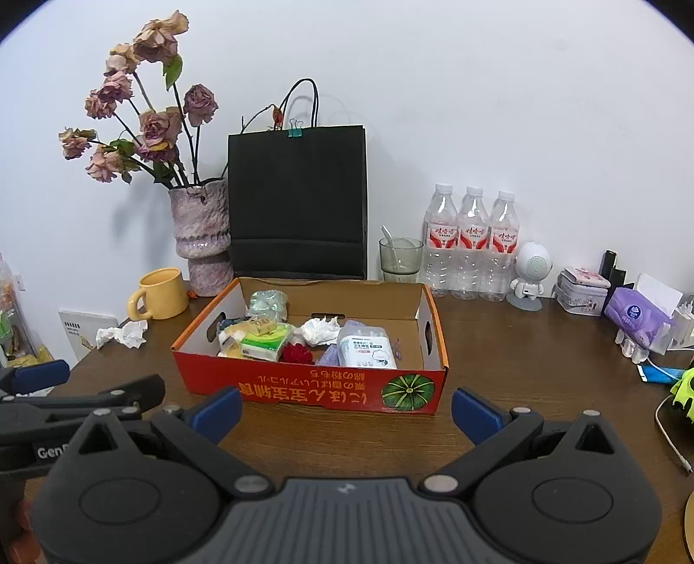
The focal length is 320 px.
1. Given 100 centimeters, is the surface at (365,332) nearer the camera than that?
yes
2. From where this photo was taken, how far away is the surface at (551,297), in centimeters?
65.1 centimeters from the camera.
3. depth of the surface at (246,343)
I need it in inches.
The surface at (246,343) sits about 14.8 inches away.
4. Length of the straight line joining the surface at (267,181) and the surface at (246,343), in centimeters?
I'd say 31.1 centimeters.
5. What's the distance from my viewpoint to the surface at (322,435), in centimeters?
I'd say 34.1 centimeters.
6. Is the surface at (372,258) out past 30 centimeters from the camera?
yes
